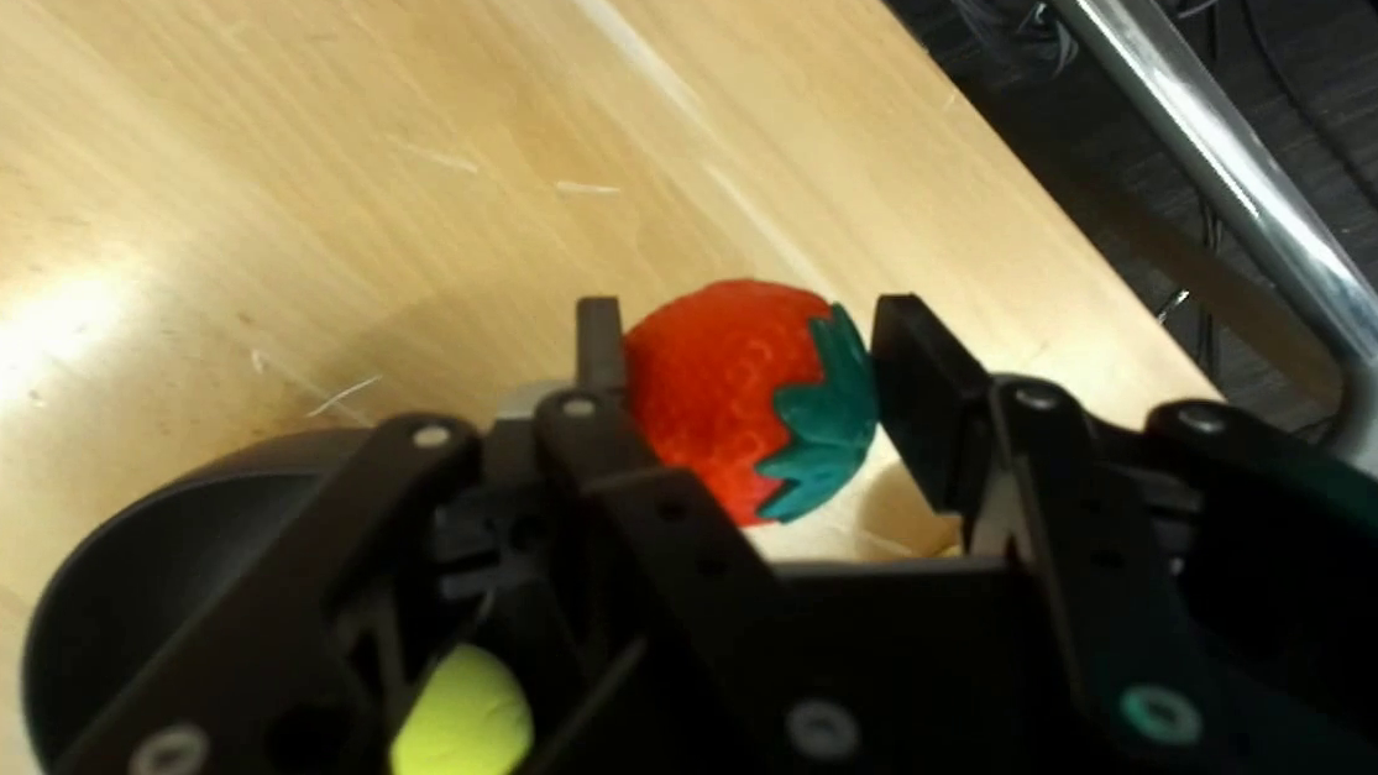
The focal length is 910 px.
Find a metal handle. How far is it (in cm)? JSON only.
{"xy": [1198, 121], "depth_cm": 30.7}
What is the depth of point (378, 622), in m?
0.097
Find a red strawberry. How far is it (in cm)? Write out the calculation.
Position in the image: (705, 398)
Edges: (703, 288), (813, 509)
Size in pixels = √((813 - 703)² + (509 - 288)²) = 247 px
True size ≈ 4.2 cm
Distance from the camera = focal length × true size / size in pixels = 910 × 4.2 / 247 = 15.5 cm
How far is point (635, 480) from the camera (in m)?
0.098
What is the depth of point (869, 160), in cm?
26.4
